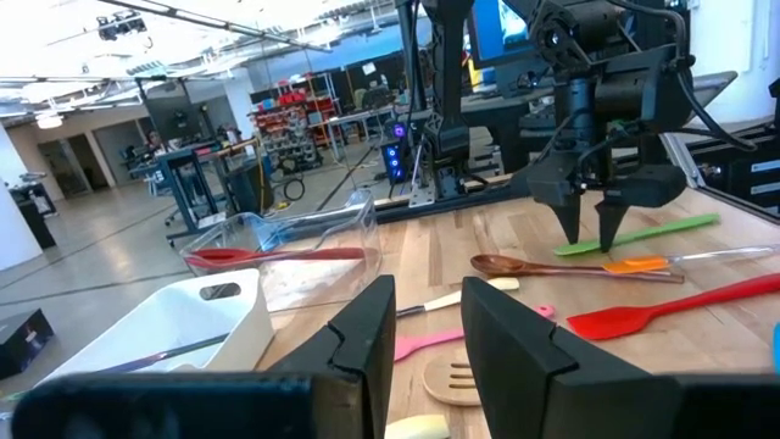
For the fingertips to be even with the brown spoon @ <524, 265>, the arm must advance 26cm.
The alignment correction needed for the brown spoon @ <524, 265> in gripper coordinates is 12cm to the right and 12cm down.
